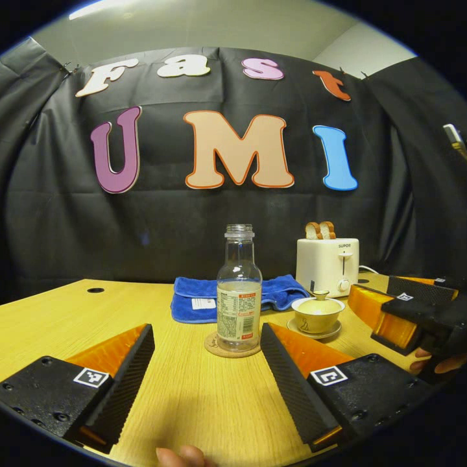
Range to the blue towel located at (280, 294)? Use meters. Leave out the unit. 0.398
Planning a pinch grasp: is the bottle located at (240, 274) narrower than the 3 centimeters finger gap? nope
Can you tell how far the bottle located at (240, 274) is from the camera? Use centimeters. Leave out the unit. 25.2
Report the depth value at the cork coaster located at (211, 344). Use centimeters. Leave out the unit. 27.2
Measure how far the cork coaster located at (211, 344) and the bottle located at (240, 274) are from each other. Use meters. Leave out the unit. 0.134
